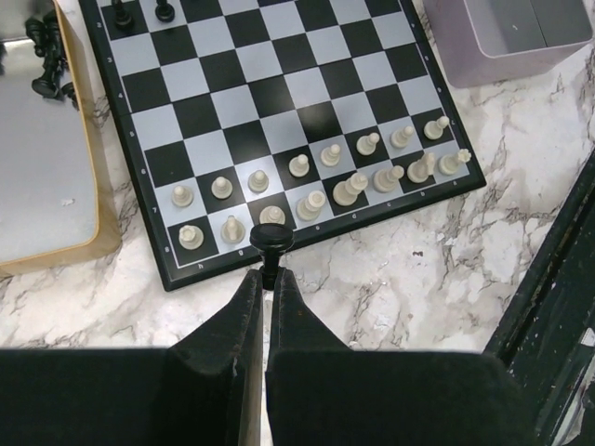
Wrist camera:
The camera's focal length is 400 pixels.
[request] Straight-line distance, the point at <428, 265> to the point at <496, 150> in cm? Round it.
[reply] 13 centimetres
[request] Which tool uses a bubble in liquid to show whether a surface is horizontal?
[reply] A spirit level
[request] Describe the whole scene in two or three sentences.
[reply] A black-and-white chessboard lies on a marble-patterned surface, with white pieces lined up along its near side and a couple of dark pieces near the far edge. A tan-rimmed tray holding some dark pieces is on the left, and a greyish-purple container is at the upper right. A dark gripper reaches in from the bottom of the view.
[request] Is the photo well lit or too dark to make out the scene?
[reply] Well lit
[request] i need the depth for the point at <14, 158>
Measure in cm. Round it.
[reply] 31 centimetres
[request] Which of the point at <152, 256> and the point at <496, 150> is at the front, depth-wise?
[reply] the point at <152, 256>
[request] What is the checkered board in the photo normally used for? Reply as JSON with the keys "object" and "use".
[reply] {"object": "chessboard", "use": "playing chess"}
